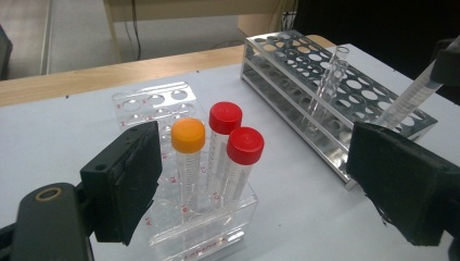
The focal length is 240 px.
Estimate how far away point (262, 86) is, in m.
0.366
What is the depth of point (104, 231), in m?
0.067
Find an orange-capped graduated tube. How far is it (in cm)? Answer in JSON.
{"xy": [187, 129], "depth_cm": 14.1}
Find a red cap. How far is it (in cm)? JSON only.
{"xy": [244, 146], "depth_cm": 12.9}
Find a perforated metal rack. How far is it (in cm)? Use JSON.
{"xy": [286, 60], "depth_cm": 31.9}
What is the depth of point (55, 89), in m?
0.366
